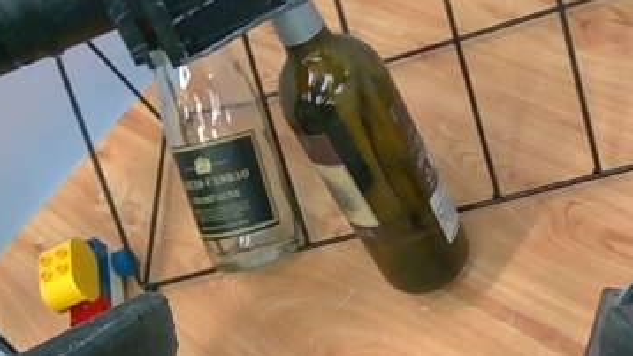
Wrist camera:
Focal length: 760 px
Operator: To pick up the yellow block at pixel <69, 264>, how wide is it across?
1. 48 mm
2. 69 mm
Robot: 1
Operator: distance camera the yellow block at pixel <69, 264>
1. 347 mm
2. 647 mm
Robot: 2
